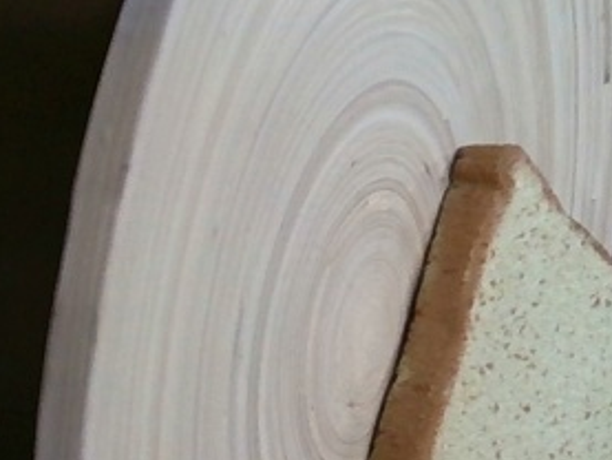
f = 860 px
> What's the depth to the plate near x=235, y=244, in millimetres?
156 millimetres
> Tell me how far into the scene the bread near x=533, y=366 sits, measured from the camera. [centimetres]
27.7 centimetres
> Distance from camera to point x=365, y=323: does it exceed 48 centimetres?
No
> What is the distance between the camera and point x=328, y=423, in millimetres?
217 millimetres
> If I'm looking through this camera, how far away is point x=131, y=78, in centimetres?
9.5 centimetres
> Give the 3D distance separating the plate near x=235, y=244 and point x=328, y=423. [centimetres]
7.9 centimetres
